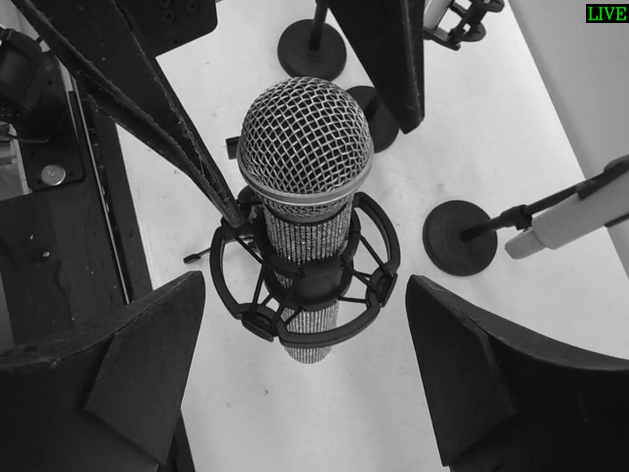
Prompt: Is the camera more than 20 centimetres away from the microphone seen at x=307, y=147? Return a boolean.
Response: False

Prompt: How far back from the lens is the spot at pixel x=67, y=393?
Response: 6.5 centimetres

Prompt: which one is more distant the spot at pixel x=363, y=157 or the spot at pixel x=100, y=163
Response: The spot at pixel x=100, y=163

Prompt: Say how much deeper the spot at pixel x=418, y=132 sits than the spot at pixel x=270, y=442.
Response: 12.5 centimetres

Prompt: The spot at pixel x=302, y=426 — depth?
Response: 49.7 centimetres

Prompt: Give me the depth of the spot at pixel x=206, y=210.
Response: 53.9 centimetres

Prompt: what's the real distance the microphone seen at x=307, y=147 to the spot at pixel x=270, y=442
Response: 46.4 centimetres

